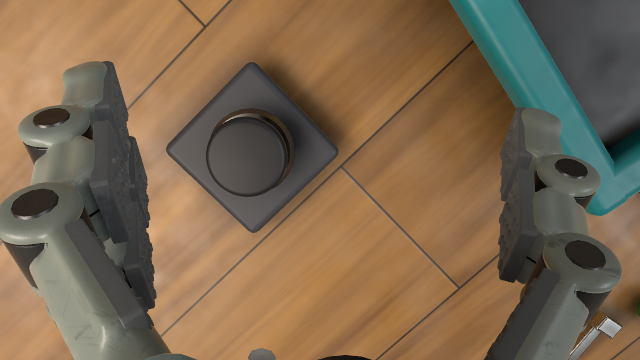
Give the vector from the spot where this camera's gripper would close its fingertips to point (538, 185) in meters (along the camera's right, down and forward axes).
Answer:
(0.056, 0.018, -0.027)

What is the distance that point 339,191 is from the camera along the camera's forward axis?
0.349m

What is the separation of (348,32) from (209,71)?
0.341ft

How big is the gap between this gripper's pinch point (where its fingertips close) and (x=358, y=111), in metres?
0.197

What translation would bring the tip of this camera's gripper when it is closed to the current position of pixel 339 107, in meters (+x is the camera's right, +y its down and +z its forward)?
(0.014, -0.037, 0.191)

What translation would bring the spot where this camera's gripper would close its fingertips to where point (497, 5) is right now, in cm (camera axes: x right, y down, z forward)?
(9.9, -8.1, 10.9)

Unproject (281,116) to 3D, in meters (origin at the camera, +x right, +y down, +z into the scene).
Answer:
(-0.026, -0.044, 0.312)

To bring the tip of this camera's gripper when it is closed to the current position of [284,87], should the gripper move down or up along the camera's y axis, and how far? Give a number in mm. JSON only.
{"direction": "up", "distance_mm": 51}

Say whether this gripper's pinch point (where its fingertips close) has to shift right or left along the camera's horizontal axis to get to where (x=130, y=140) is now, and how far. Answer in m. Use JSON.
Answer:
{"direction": "left", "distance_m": 0.061}

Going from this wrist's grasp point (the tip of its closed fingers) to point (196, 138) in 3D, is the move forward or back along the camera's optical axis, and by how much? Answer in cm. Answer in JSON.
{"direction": "forward", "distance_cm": 17.0}

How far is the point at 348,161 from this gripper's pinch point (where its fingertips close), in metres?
0.200

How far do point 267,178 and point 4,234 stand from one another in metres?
0.213

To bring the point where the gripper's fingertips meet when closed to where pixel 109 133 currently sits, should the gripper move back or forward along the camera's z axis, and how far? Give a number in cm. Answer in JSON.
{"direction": "back", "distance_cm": 4.2}

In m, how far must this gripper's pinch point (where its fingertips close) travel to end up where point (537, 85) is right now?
0.177

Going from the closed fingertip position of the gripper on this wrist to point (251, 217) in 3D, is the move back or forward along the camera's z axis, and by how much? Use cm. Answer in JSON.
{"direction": "forward", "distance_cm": 18.2}

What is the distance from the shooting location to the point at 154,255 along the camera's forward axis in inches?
14.04

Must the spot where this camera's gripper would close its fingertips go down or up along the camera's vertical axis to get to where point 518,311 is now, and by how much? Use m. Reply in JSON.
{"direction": "down", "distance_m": 0.041}

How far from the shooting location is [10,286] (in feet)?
1.179

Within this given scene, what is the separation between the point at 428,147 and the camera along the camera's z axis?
0.343 m

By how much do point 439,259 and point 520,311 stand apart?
28.6cm
